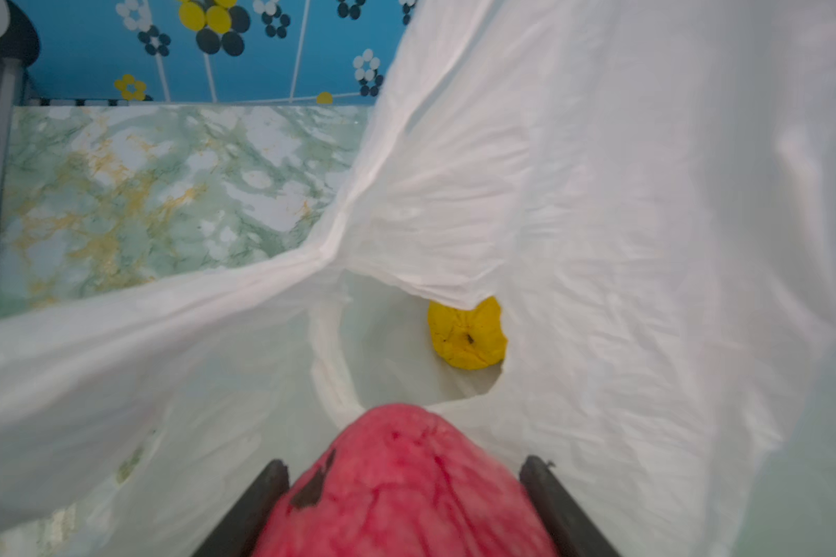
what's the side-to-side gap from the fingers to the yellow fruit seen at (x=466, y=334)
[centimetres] 5.9 centimetres right
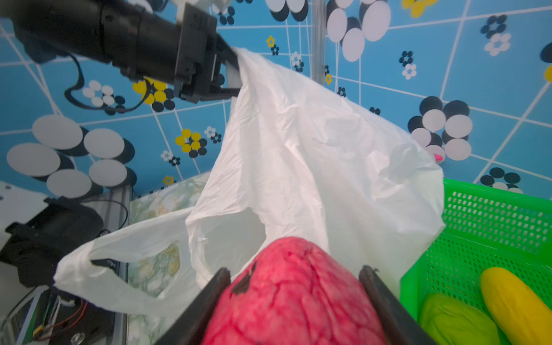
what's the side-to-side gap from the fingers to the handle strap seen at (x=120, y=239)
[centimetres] 14.0 centimetres left
